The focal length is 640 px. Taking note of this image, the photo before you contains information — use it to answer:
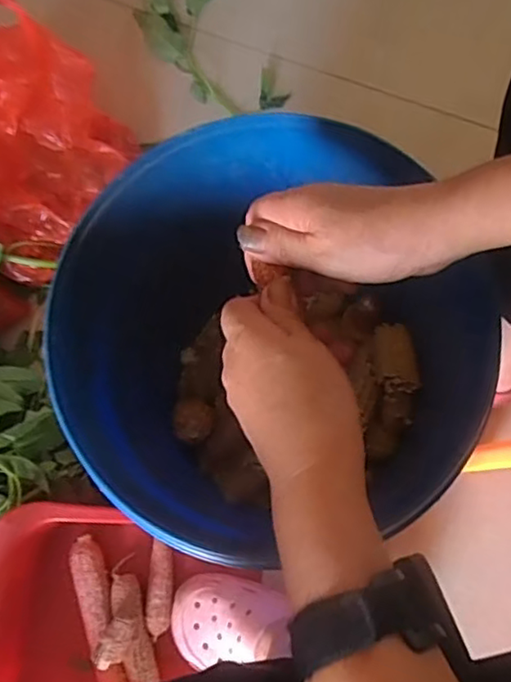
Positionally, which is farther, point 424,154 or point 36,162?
point 424,154

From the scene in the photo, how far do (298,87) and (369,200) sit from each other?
64.0 centimetres

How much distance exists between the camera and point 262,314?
0.364m

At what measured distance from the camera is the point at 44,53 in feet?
2.637

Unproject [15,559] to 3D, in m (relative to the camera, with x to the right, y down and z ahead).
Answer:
(-0.248, 0.228, 0.672)

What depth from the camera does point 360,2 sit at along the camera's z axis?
1025 mm

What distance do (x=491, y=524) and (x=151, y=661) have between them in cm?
42.4

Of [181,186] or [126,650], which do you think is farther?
[126,650]

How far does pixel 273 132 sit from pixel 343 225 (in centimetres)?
16.0

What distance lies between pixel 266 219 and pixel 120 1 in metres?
0.744

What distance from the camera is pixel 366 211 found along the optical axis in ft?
1.115

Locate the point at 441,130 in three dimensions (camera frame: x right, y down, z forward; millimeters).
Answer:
(269, -304, 914)

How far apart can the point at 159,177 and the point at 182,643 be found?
50.3 cm

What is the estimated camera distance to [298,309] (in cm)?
38.2

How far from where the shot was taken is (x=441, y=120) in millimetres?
903

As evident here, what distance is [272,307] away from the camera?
0.368m

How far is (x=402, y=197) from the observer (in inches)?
13.38

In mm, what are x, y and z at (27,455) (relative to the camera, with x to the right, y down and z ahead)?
(-249, 126, 713)

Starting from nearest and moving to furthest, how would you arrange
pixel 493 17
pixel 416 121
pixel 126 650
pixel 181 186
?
pixel 181 186
pixel 126 650
pixel 416 121
pixel 493 17

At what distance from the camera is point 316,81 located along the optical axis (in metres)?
0.923

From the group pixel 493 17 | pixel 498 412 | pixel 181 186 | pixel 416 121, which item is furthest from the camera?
pixel 493 17

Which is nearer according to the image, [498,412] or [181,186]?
[181,186]

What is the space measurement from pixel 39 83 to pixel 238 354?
59.2 centimetres
